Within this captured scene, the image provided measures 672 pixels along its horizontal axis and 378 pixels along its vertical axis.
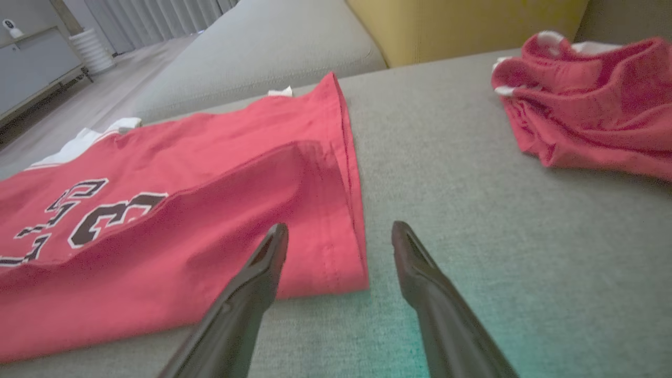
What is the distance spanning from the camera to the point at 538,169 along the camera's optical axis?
0.159m

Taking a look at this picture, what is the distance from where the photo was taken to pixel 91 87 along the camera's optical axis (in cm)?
221.7

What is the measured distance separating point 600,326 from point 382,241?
10.0cm

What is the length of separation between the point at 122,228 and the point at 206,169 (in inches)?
3.17

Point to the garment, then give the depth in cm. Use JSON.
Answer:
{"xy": [184, 158], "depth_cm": 22.8}

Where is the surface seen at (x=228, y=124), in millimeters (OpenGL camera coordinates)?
(-109, 86, -259)

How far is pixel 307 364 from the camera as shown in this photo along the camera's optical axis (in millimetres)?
113

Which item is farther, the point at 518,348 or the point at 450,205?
the point at 450,205

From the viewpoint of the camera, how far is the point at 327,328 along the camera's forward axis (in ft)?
0.394

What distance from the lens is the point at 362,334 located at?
116 mm

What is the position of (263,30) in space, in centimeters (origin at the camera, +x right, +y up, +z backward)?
(-17.9, 44.1, -62.7)

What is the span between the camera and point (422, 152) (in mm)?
185

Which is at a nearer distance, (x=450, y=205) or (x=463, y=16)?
(x=450, y=205)

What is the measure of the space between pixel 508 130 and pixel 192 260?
0.225 meters

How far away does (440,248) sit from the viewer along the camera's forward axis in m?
0.136

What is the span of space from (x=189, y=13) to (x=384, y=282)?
13.154 feet

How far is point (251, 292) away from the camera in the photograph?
0.074 m

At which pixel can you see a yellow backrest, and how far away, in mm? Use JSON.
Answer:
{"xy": [462, 26], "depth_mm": 396}

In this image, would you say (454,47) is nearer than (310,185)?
No
